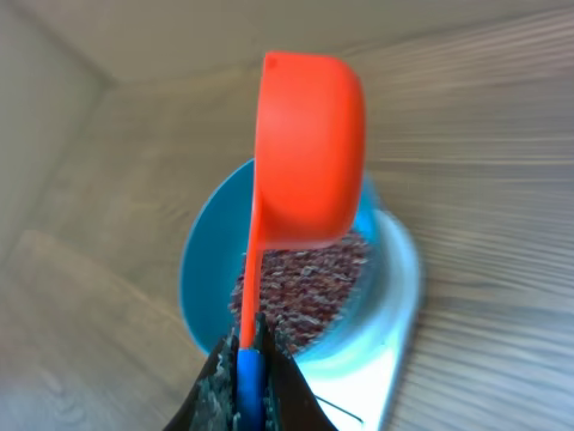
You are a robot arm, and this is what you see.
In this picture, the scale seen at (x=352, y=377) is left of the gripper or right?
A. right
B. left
A

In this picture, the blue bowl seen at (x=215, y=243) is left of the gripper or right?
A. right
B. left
B

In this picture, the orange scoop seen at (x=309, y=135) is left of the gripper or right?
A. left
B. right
B

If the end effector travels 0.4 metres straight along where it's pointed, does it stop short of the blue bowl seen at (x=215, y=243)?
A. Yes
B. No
B

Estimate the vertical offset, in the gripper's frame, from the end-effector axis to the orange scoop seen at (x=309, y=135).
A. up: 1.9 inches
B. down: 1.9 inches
A

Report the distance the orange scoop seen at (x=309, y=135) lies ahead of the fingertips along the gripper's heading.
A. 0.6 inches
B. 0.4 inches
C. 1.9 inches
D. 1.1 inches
D

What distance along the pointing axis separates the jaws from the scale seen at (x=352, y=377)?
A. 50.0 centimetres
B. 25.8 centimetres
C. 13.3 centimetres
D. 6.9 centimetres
C

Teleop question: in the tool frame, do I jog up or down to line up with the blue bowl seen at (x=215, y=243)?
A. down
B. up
A

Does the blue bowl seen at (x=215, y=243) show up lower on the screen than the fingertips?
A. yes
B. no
B

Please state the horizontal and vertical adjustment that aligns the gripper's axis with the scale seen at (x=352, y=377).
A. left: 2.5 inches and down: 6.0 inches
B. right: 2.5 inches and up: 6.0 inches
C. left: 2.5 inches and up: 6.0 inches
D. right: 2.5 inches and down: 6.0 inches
D

